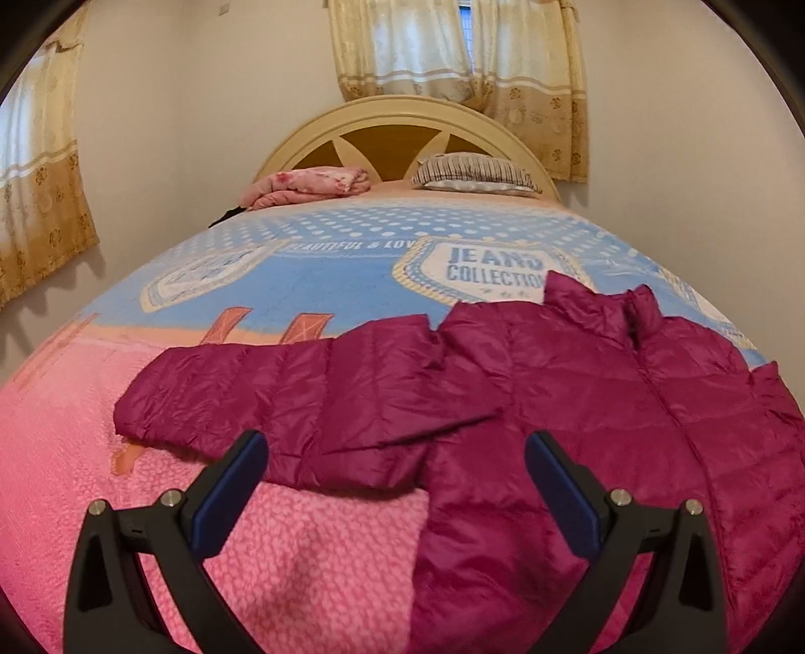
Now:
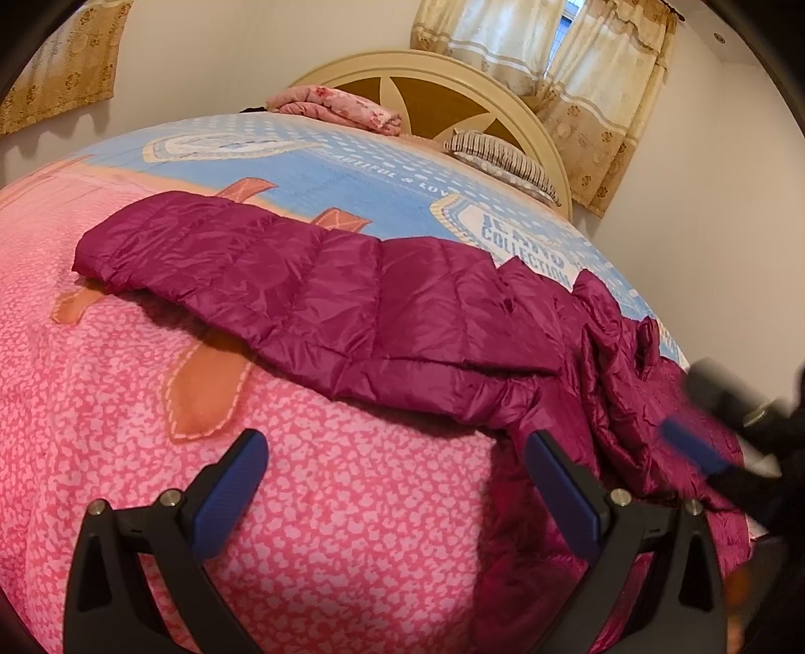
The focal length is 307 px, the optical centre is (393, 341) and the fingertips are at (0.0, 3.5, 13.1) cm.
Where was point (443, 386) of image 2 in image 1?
[364, 466]
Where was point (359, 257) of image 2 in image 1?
[312, 366]
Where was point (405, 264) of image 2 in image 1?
[343, 362]
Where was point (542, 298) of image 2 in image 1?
[487, 335]
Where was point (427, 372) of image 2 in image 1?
[353, 457]
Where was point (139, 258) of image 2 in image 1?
[159, 417]
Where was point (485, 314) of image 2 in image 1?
[399, 392]
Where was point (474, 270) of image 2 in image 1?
[398, 347]
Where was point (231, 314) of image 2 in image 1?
[222, 446]
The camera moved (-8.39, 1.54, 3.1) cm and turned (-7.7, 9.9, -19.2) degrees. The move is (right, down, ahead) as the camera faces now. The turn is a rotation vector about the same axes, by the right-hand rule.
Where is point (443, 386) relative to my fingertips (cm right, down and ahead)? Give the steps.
Same point in image 1: (364, 466)
Lens distortion: small
Corrected for the turn = (364, 466) rotated by (7.7, -9.9, 19.2) degrees = (279, 400)
Parallax in x = 279 - 443 = -164 px
Pixels from centre = 279 - 393 = -114 px
Depth = (focal length * move right - pixels from centre * move ahead) / parallax = (307 * (-8.39) - (-114) * 3.1) / (-164) = (-2575.73 - (-353.4)) / (-164) = -2222.33 / (-164) = 13.6 cm
Right of the camera = (x - centre x) * depth / focal length = (443 - 393) * 13.6 / 307 = 2.2 cm
Down from the camera = (y - centre y) * depth / focal length = (386 - 341) * 13.6 / 307 = 2.0 cm
Offset = (right, down, depth) - fingertips = (2.2, 2.0, 13.6) - (0.0, 3.5, 13.1) = (2.2, -1.5, 0.5) cm
Between the fingers? maybe
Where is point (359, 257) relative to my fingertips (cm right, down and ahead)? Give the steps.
Same point in image 1: (312, 366)
Lens distortion: small
Corrected for the turn = (312, 366) rotated by (7.7, -9.9, 19.2) degrees = (255, 286)
Parallax in x = 255 - 359 = -104 px
Pixels from centre = 255 - 393 = -138 px
Depth = (focal length * move right - pixels from centre * move ahead) / parallax = (307 * (-8.39) - (-138) * 3.1) / (-104) = (-2575.73 - (-427.8)) / (-104) = -2147.93 / (-104) = 20.7 cm
Right of the camera ~ -2.4 cm
Down from the camera ~ -5.8 cm
Offset = (right, down, depth) - fingertips = (-2.4, -5.8, 20.7) - (0.0, 3.5, 13.1) = (-2.4, -9.3, 7.6) cm
Between the fingers? no
